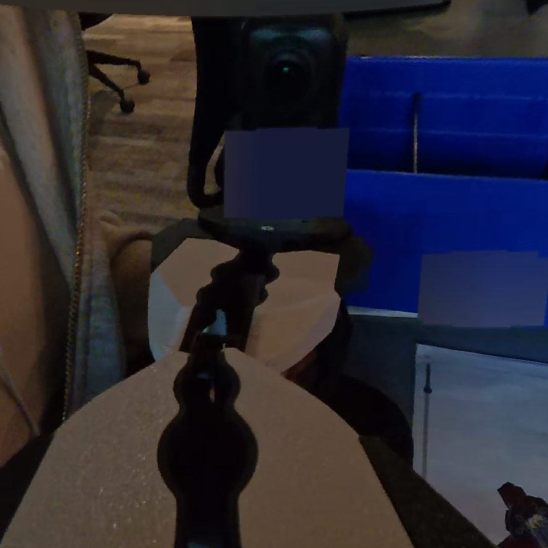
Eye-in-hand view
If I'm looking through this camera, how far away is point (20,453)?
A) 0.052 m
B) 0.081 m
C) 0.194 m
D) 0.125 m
B) 0.081 m
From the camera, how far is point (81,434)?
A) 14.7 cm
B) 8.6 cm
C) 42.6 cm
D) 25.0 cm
B) 8.6 cm
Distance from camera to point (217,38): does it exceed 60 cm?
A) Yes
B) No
A) Yes
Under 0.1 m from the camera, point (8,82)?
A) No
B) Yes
A) No
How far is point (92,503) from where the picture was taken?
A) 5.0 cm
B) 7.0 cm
B) 7.0 cm
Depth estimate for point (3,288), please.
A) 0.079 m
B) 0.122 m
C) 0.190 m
C) 0.190 m
